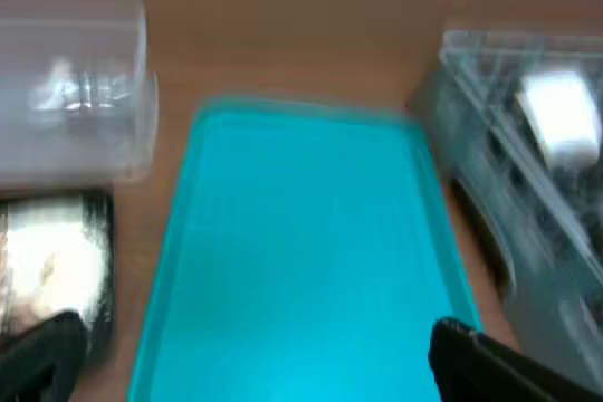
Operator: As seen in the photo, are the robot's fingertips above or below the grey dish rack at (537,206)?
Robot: Below.
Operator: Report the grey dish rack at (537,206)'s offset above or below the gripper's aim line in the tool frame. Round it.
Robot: 8 centimeters down.
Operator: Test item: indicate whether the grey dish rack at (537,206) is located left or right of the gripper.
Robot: Right.
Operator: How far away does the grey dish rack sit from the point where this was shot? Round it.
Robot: 33 centimeters.
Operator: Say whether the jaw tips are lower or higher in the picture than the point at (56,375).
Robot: Higher.
